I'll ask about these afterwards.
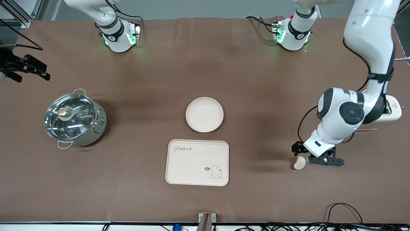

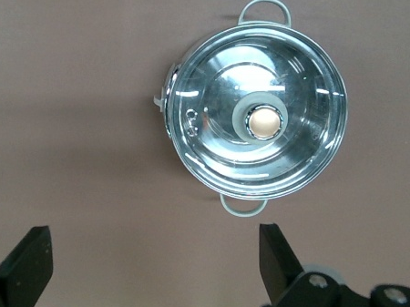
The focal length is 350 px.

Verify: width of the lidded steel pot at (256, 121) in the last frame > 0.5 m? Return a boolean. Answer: False
